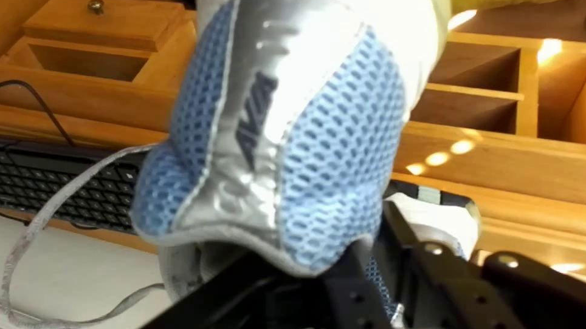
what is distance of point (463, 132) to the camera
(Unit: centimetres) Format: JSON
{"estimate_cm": 35}
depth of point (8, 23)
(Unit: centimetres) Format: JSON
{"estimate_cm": 68}
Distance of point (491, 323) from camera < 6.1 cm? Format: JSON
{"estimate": false}
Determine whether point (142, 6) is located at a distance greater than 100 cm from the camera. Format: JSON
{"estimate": false}
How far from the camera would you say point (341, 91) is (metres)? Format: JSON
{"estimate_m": 0.11}
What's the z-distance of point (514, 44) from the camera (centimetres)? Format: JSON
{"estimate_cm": 50}
